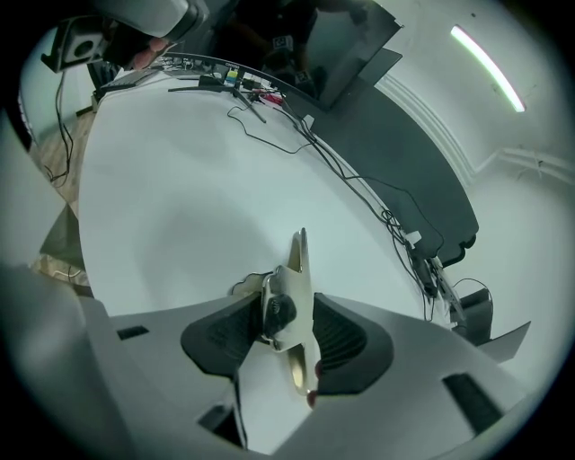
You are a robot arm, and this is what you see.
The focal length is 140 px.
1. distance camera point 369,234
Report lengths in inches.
That's 10.8 in.
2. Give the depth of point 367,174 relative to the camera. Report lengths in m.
Estimated at 0.397 m.
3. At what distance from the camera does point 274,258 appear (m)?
Maybe 0.142 m.
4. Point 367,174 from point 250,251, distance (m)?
Roughly 0.448 m.
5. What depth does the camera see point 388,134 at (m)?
I'd say 0.297 m.
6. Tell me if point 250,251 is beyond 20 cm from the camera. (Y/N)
N.
